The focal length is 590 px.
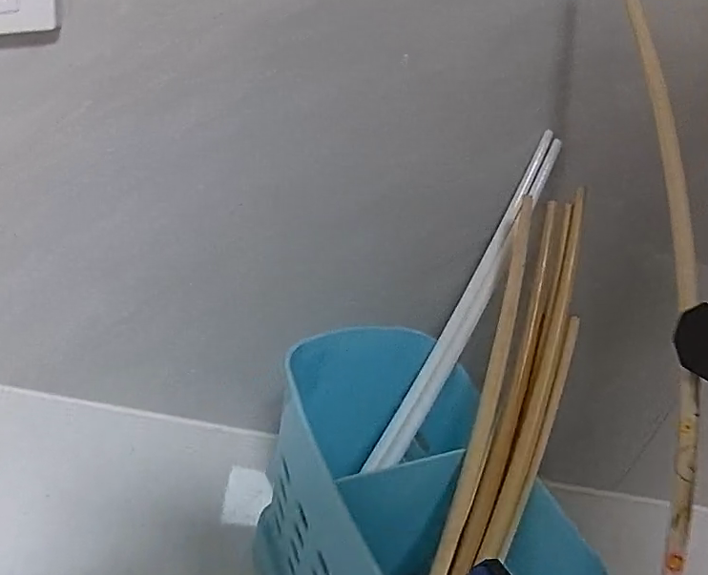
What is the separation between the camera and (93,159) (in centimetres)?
26.4

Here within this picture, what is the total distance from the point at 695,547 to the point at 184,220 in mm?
420

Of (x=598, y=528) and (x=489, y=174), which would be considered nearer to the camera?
(x=489, y=174)

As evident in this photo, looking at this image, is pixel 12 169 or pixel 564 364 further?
pixel 12 169

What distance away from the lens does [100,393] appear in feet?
1.132

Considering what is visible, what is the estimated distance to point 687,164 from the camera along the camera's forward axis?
0.261 m

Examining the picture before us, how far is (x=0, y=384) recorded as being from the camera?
13.46 inches

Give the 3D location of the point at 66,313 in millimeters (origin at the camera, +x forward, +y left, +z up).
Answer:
(311, 165, -11)

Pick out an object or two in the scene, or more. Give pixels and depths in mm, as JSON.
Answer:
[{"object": "holder", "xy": [352, 542], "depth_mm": 177}, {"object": "white table", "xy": [85, 551], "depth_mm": 262}]

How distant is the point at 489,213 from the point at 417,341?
0.244ft

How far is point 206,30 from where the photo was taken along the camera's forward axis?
9.24 inches

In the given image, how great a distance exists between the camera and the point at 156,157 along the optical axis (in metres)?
0.265

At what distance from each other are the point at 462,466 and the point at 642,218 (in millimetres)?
165

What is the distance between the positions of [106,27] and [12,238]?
0.435 ft

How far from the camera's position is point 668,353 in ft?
1.052

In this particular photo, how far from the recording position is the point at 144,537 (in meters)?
0.279

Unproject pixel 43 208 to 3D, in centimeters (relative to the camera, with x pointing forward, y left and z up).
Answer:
(27.6, 15.8, 4.8)
